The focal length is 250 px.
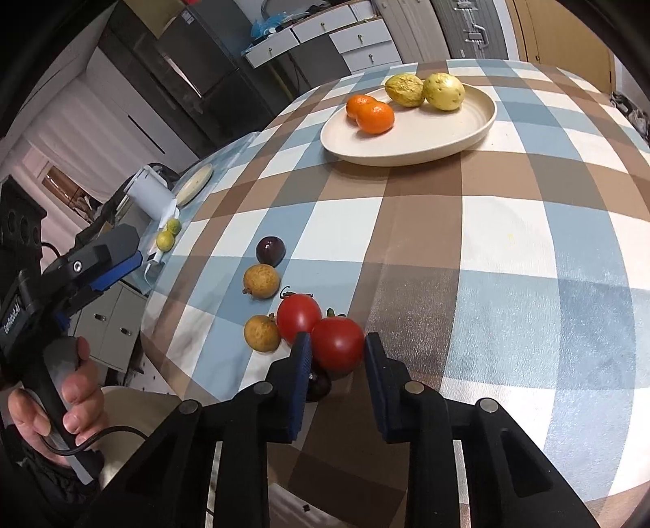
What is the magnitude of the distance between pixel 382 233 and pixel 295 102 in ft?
1.740

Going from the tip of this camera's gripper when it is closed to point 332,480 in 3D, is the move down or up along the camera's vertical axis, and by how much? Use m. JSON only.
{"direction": "down", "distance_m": 0.075}

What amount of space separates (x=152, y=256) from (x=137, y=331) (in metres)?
0.702

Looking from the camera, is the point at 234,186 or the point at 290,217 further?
the point at 234,186

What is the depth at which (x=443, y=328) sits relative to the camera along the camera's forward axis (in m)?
0.126

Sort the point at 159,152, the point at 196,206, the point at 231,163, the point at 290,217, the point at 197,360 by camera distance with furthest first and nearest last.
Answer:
the point at 159,152 > the point at 231,163 > the point at 196,206 > the point at 290,217 > the point at 197,360

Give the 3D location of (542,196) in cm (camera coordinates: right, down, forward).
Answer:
(15.4, -6.3, 13.0)

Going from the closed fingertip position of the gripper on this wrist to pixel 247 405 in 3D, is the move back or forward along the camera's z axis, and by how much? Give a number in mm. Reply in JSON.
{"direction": "back", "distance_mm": 63}

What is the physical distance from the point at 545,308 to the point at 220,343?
0.238m

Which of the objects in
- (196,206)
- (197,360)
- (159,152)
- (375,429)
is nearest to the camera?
(375,429)

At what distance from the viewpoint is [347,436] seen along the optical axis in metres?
0.118

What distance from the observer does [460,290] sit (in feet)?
0.433

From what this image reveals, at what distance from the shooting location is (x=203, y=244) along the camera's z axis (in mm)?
298

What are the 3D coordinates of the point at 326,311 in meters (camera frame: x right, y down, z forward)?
(-0.006, 0.019, 0.156)

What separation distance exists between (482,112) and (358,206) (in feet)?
0.604

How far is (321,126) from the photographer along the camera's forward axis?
1.087 feet

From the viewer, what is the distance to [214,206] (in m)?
0.346

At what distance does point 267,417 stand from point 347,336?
60 mm

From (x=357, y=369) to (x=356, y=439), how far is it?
4.1cm

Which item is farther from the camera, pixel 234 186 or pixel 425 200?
pixel 234 186

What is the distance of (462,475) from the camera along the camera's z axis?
0.082m

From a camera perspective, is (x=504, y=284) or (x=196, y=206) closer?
(x=504, y=284)

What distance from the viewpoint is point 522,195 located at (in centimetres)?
13.9

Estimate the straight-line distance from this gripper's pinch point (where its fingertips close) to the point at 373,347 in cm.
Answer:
2.9

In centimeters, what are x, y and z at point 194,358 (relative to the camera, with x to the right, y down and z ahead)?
(-13.4, 7.3, 20.1)

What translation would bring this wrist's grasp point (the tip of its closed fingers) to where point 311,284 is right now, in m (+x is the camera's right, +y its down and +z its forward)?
(-0.019, -0.034, 0.052)

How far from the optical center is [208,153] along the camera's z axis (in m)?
2.269
